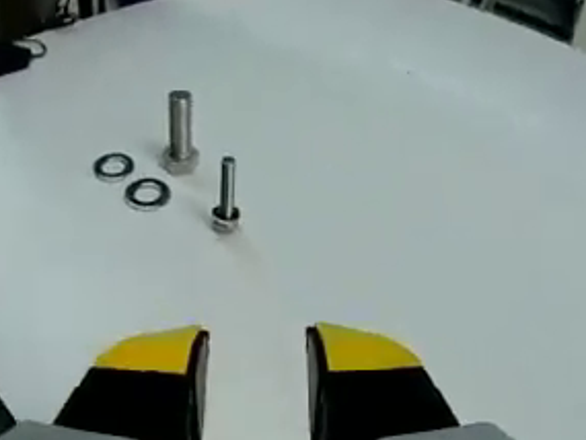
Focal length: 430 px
The depth of the point at (155, 301) exceeds that of the point at (274, 430) by 4.8 centimeters.
The depth of the point at (31, 21) exceeds that of the point at (543, 301) by 140.2 centimeters.
The depth of the point at (580, 179) exceeds that of the point at (1, 202) by 13.1 centimeters.
The distance from the point at (580, 179) to the point at (93, 198) is 50.6 centimeters.
